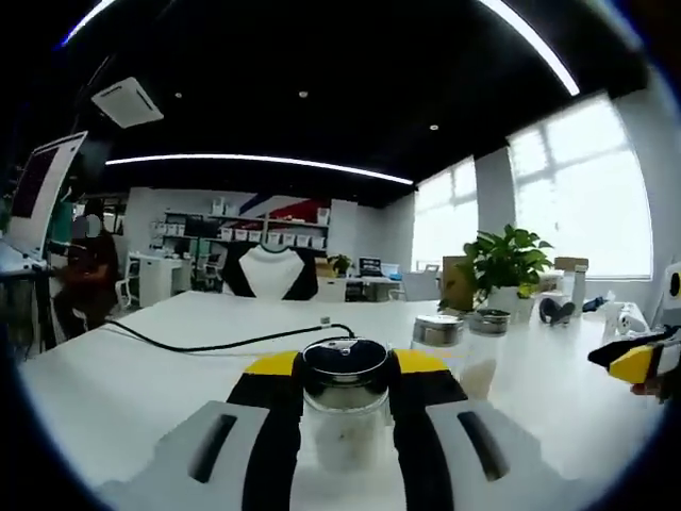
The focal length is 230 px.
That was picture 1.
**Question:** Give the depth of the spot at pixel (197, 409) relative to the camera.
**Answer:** 0.162m.

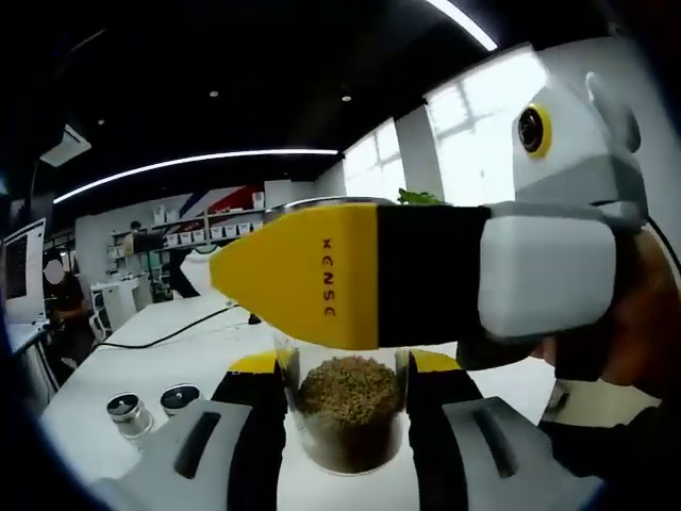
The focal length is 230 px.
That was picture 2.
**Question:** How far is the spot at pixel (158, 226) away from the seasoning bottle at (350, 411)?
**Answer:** 5.629m.

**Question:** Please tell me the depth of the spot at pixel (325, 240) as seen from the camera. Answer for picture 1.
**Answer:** 5.201m.

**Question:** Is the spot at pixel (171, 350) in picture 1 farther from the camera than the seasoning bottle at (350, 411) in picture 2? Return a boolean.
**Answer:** True

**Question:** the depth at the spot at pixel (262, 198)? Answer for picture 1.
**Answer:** 4.987m.

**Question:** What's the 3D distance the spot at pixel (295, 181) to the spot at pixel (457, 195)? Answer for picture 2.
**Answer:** 4.264m.

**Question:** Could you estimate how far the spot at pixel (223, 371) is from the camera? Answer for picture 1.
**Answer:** 0.268m.

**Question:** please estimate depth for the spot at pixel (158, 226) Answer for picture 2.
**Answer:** 3.682m.

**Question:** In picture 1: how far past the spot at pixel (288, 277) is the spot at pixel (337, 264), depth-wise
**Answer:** 2.059m.

